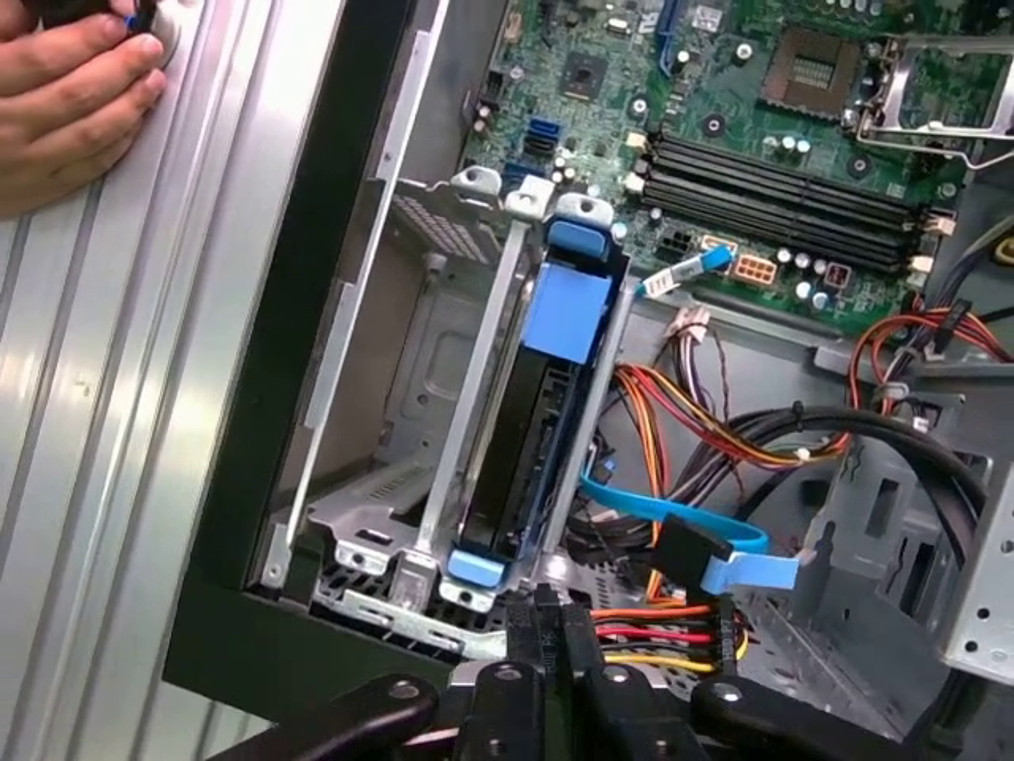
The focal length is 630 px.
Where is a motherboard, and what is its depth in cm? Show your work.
Pixel: (702, 114)
Edge pixels: (494, 57), (963, 181)
Apparent span = sqrt((963 - 494)^2 + (181 - 57)^2) = 485 px
Real span ≈ 24.6 cm
Distance from the camera = focal length * real span / apparent span = 630 * 24.6 / 485 = 32.0 cm
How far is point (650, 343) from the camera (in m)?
0.338
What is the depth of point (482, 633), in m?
0.187
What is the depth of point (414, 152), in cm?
27.6
